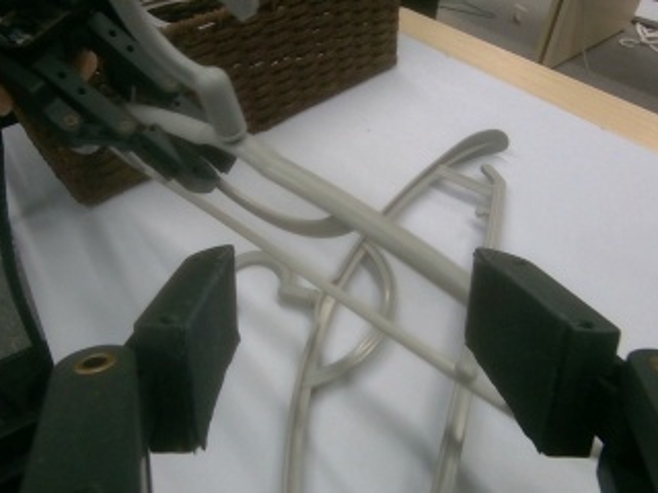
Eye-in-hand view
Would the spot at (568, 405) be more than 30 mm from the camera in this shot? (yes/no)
Yes

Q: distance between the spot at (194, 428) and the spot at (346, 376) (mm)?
214

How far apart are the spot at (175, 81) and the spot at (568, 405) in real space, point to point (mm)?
217

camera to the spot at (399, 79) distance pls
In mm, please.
506

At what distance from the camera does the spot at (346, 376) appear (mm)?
277

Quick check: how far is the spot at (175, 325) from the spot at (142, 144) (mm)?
164

